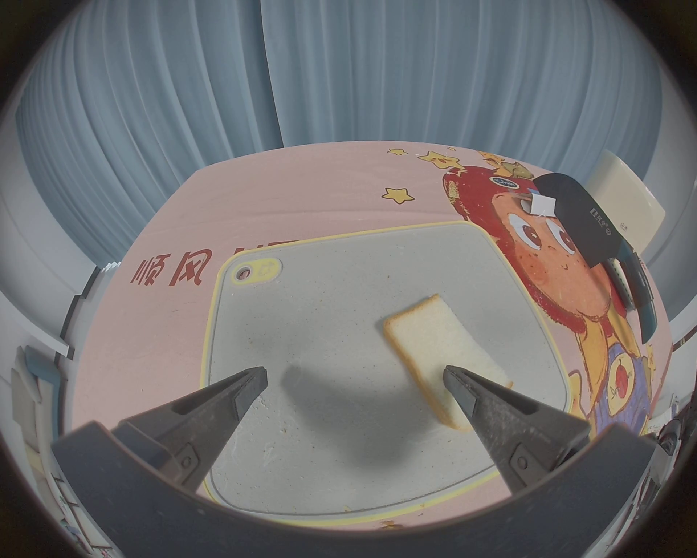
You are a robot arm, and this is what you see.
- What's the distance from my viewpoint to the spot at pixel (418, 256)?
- That's 153 mm.
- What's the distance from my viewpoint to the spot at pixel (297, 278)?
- That's 145 mm.
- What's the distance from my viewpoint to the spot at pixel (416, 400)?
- That's 92 mm.
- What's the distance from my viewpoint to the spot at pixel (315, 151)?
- That's 323 mm.
